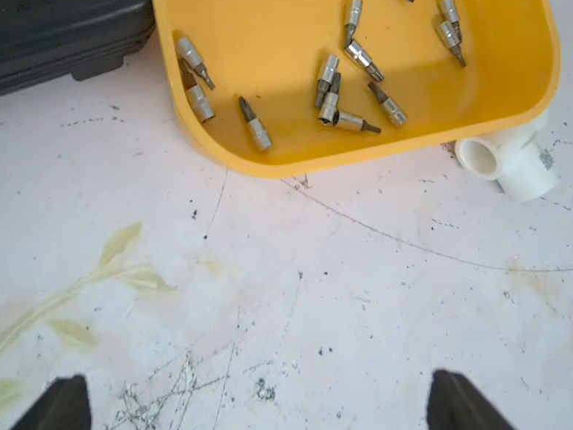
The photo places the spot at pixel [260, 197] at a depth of 30.0 cm.
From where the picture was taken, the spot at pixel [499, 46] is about 33.7 cm away.
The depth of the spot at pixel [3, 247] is 25.0 cm.
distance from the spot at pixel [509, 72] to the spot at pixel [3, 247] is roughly 32.3 cm
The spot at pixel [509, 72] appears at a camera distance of 33.1 cm.
